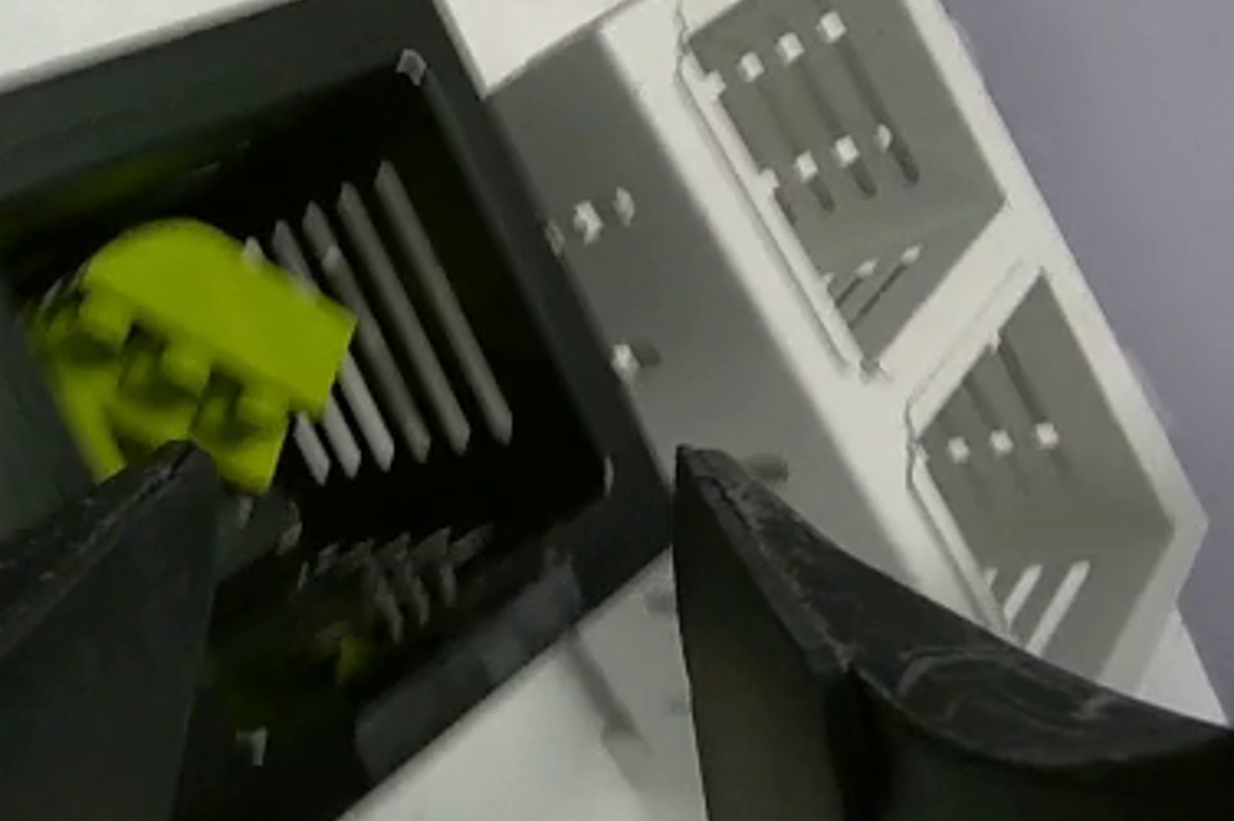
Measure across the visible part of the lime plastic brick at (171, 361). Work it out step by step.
Real size: about 4.6 cm
Edge pixels: (61, 292), (284, 431)
Apparent size = sqrt((284 - 61)^2 + (431 - 292)^2) = 263 px
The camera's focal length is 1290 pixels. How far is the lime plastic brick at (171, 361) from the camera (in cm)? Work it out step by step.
Depth = focal length * real size / apparent size = 1290 * 4.6 / 263 = 22.6 cm
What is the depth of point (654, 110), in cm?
23.3
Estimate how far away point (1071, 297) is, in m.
0.306
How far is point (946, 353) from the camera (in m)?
0.269
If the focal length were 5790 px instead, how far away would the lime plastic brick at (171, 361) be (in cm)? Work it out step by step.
Depth = focal length * real size / apparent size = 5790 * 4.6 / 263 = 101.3 cm
